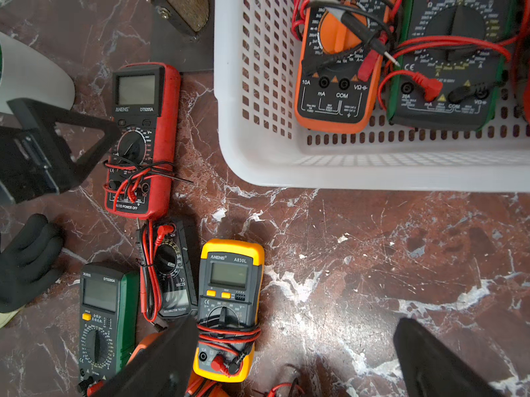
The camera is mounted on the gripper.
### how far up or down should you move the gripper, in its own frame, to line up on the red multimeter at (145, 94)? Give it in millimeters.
Up 73 millimeters

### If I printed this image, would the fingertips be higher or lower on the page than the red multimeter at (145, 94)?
Lower

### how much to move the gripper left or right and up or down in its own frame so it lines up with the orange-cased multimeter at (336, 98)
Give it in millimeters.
Right 37 millimeters, then up 73 millimeters

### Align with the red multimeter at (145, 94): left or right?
Left

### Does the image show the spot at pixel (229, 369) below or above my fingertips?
Below

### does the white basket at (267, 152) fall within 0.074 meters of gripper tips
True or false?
False

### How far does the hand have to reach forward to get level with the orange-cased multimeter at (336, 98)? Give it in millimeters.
166 millimeters

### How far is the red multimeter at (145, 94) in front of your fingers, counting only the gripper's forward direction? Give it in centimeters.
24.2 centimeters

